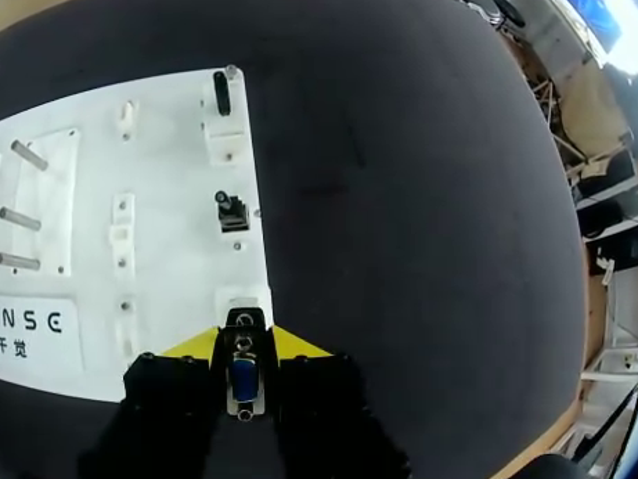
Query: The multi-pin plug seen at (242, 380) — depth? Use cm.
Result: ~8.5 cm
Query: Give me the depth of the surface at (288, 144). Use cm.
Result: ~21.3 cm
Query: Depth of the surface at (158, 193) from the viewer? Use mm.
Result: ~176 mm
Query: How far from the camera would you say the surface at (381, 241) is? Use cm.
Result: ~21.8 cm
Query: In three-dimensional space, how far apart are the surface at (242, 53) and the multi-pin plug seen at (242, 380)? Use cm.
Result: ~25.7 cm
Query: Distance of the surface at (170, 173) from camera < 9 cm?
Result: No
